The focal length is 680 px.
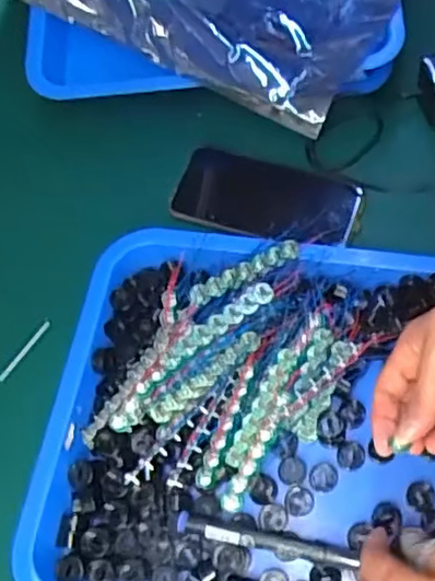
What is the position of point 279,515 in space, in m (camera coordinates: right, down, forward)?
(0.046, 0.166, 0.495)

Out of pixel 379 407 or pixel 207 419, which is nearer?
pixel 379 407

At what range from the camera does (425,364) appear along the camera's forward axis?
40.4 centimetres

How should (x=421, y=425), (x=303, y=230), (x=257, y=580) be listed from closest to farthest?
1. (x=421, y=425)
2. (x=257, y=580)
3. (x=303, y=230)

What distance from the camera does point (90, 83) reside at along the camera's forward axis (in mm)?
610

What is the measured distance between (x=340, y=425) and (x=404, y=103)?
31.4cm

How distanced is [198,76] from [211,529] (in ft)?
1.204

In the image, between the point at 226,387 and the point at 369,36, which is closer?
the point at 226,387

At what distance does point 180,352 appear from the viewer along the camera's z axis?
509 millimetres

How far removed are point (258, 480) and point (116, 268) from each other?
0.687ft

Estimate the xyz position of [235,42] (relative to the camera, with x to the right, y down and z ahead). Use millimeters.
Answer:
(17, -203, 576)

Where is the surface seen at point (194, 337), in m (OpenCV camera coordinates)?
(-0.016, 0.036, 0.511)

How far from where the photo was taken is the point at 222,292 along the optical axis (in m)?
0.531

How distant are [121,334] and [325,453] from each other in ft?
0.622

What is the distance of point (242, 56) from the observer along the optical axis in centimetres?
57.5

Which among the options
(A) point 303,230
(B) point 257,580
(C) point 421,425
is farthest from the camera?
(A) point 303,230

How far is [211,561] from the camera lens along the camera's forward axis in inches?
19.22

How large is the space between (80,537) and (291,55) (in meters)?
0.414

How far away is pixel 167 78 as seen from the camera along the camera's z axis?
60.2cm

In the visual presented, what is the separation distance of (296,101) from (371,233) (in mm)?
130

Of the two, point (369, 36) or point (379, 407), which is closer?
point (379, 407)

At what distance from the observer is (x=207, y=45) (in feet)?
1.915

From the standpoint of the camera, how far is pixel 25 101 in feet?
2.048
